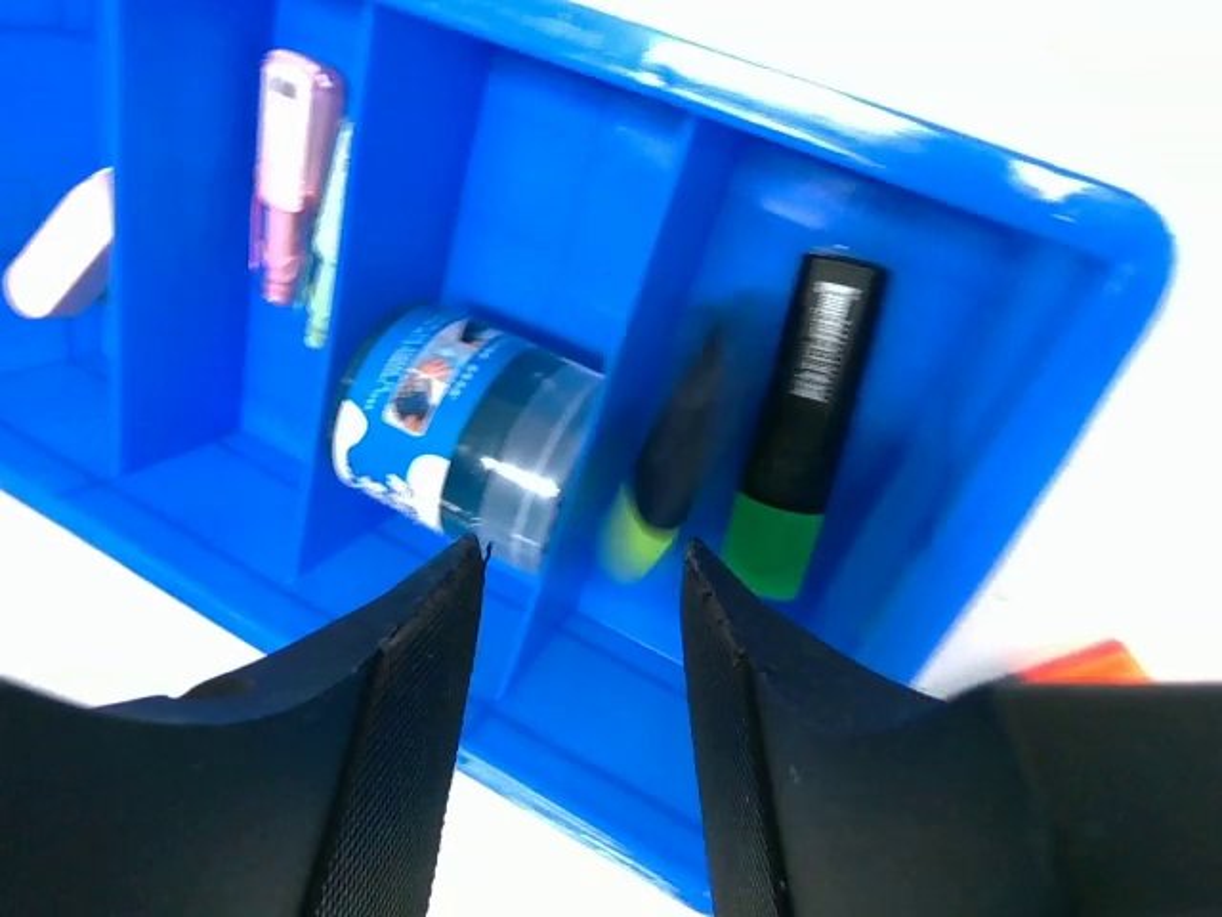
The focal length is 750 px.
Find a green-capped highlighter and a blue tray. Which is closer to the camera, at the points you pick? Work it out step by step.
Green-capped highlighter: at (837, 295), depth: about 19.5 cm
Blue tray: at (579, 172), depth: about 22.0 cm
Comparison: 19.5 < 22.0
Closer: green-capped highlighter
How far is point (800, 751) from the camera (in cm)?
5.7
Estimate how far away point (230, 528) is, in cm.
26.1
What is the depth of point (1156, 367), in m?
0.193
